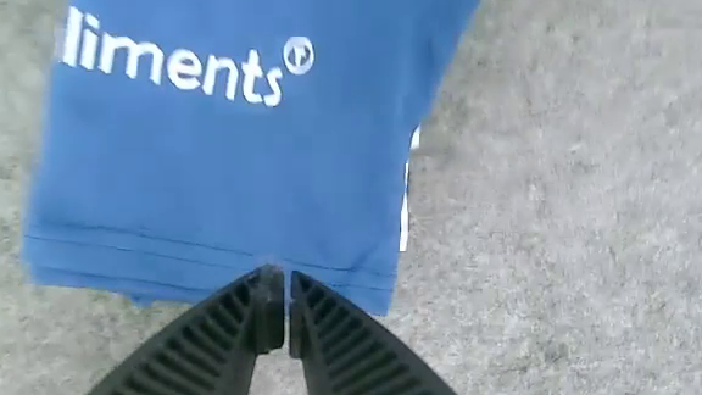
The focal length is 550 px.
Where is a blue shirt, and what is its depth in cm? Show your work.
Pixel: (248, 71)
Opposite edges: (54, 66), (414, 127)
Apparent span = √((414 − 54)² + (127 − 66)²) = 365 px
Actual span ≈ 13.4 cm
Distance from the camera = focal length × actual span ÷ apparent span = 550 × 13.4 ÷ 365 = 20.2 cm
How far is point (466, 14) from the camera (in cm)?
21.4
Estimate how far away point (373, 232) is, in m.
0.222
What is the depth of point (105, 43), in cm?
19.5
